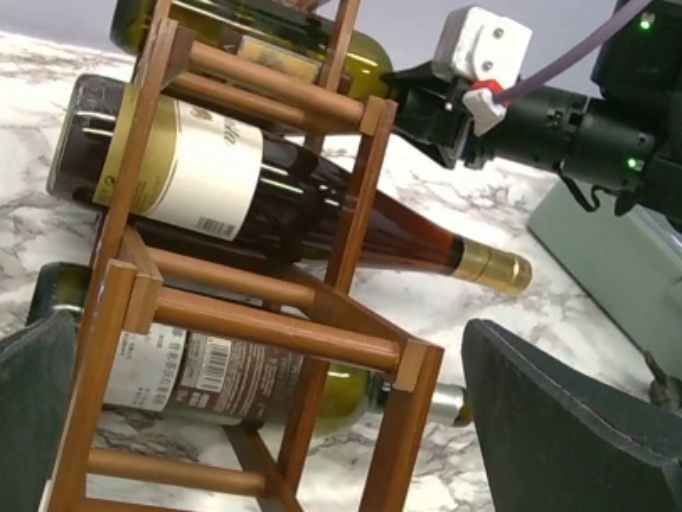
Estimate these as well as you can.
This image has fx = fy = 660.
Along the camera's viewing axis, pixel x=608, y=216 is 0.710 m out.
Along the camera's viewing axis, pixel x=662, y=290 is 0.697 m out.
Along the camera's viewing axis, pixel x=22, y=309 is 0.445 m out.
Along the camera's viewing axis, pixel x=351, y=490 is 0.480 m out.
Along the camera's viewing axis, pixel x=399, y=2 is 0.706 m out.
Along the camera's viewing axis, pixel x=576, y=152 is 0.444 m out.
